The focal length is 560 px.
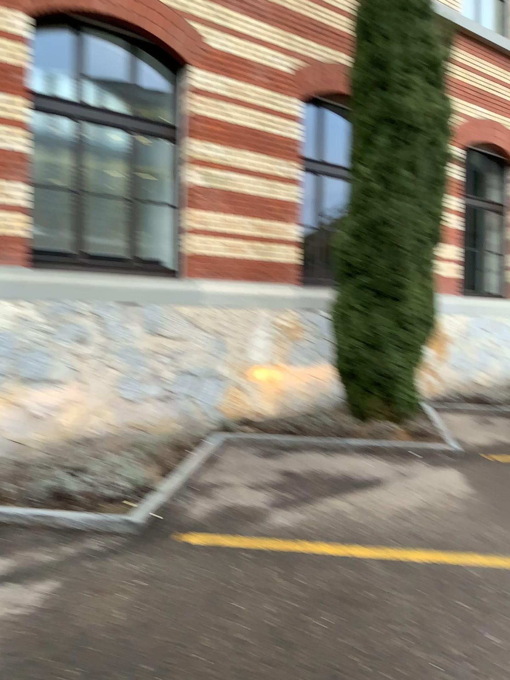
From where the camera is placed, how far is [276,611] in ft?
8.55

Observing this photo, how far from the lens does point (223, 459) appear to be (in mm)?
4797

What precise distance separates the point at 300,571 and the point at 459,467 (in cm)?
237

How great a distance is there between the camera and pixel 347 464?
187 inches

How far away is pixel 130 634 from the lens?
2359 millimetres

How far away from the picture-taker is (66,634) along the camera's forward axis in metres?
2.38

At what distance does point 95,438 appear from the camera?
489cm

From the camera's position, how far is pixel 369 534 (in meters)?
3.48

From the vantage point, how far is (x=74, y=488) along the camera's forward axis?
3.84 m

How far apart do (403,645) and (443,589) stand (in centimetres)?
61

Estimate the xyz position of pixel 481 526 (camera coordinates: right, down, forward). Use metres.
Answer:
(1.52, 1.30, 3.77)

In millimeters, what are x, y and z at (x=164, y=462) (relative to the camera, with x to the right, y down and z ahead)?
(-724, 1052, 4570)

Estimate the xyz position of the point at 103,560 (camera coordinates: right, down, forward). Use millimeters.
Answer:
(-843, 1278, 3158)

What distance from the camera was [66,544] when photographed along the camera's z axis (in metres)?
3.34

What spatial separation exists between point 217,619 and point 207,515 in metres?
1.27
